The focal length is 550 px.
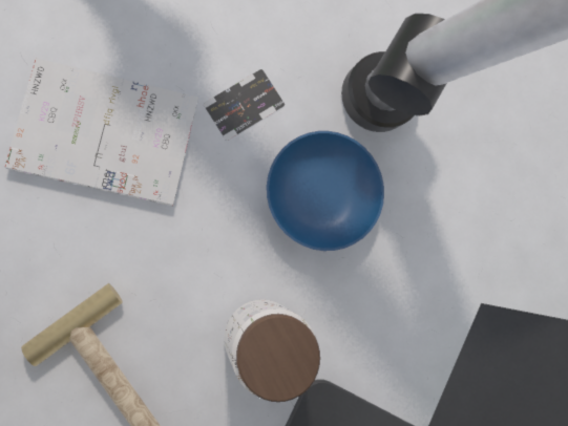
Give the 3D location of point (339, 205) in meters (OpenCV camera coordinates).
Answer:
(0.066, -0.010, 0.660)

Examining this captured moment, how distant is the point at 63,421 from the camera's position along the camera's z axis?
0.593 meters

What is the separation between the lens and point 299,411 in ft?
2.071

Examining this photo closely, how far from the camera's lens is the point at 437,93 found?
1.789 feet

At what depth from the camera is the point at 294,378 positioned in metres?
0.522

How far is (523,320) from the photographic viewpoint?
1.564 feet

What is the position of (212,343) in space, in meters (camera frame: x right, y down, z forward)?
(-0.082, 0.148, 0.627)

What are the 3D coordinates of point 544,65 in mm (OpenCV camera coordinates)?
(339, -194, 727)

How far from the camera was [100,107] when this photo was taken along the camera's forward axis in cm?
60.3

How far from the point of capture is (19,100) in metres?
0.601

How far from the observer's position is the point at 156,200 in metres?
0.610

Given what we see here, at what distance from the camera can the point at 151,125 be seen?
2.011 feet
